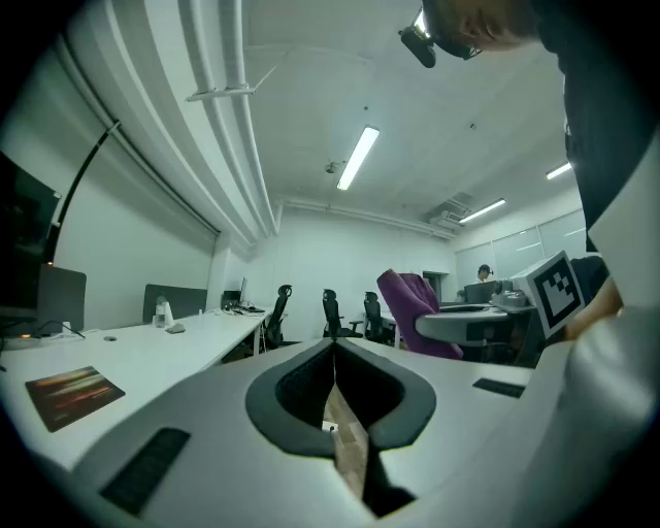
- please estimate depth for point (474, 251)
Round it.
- About 3.4 metres
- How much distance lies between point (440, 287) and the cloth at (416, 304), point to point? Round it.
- About 5.1 metres
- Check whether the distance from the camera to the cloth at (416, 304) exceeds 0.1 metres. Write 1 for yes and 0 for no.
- 1
